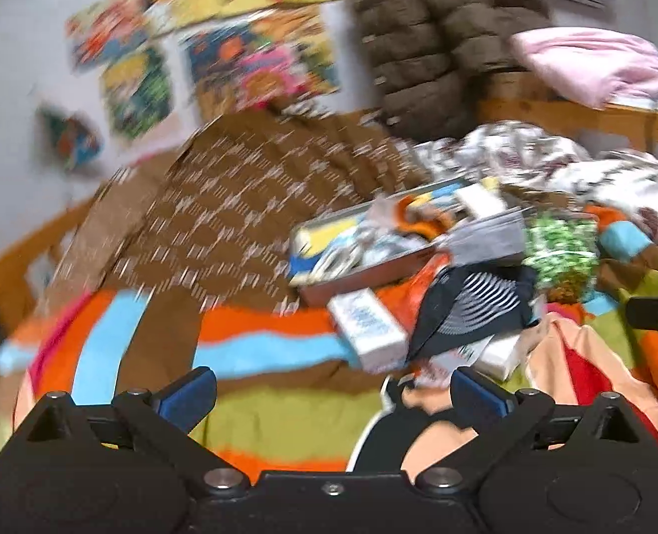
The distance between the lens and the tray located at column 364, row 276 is 18.9 in.
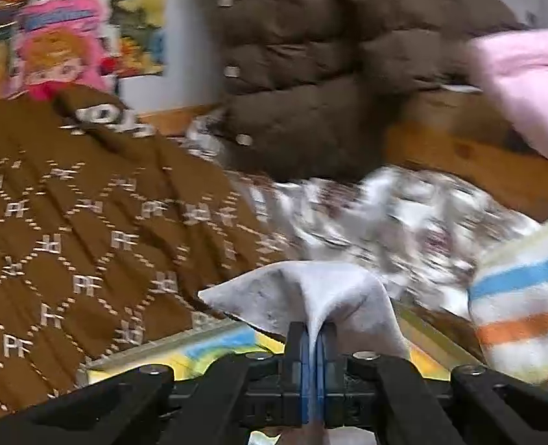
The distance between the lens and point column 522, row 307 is 7.8 in.
